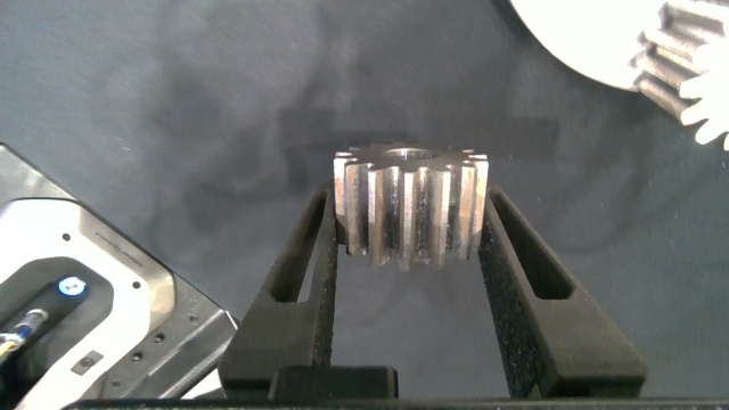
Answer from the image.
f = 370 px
Operator: farther from camera: the surface at 353,362 than the surface at 640,134?
Robot: yes
Operator: When you look at this photo, can you tell me which of the two, the surface at 299,284 or the surface at 232,18, is positioned farther away from the camera that took it?
Robot: surface at 232,18
Operator: camera to the surface at 342,40 distance pls
Answer in centimetres. Leave out the unit.
Robot: 12.9
Operator: What's the distance to the surface at 391,33 from the camera position in centimetres? Leave out the unit.
Robot: 12.6
Operator: 8.3 cm: is the surface at 89,80 farther than that from the camera?
Robot: yes
